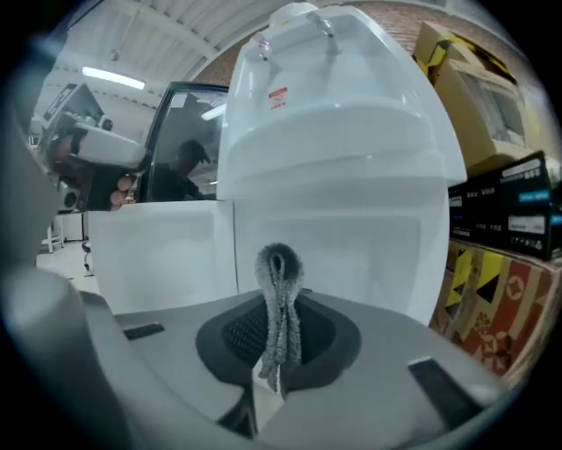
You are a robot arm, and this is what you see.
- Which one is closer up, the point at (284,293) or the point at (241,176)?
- the point at (284,293)
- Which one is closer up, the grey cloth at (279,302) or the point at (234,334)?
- the point at (234,334)
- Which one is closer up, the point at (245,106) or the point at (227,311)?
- the point at (227,311)
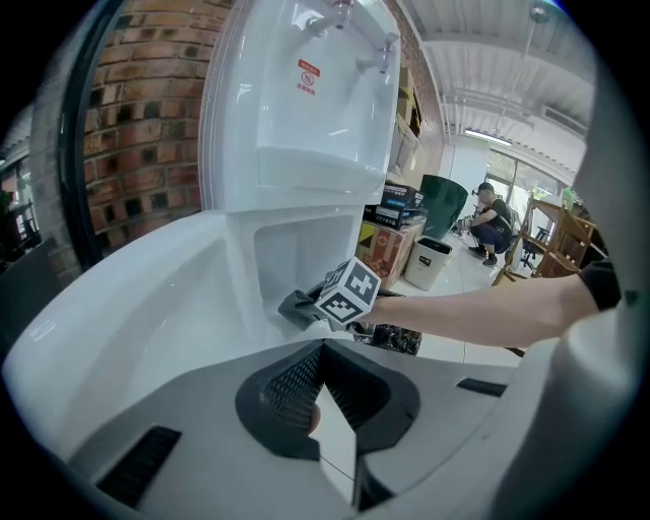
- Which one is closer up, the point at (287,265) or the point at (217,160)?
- the point at (217,160)
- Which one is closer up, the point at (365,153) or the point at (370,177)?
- the point at (370,177)
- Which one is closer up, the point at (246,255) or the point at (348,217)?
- the point at (246,255)
